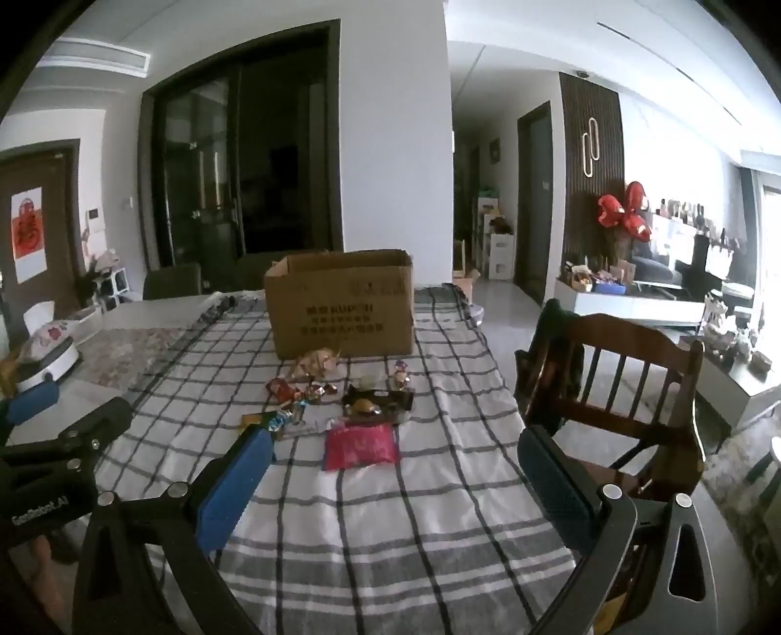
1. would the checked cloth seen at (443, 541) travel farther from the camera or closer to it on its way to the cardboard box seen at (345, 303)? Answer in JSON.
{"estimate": "farther"}
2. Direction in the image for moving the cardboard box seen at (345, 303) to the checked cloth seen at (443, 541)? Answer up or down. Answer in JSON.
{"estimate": "down"}
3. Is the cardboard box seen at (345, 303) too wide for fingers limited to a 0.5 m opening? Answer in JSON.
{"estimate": false}
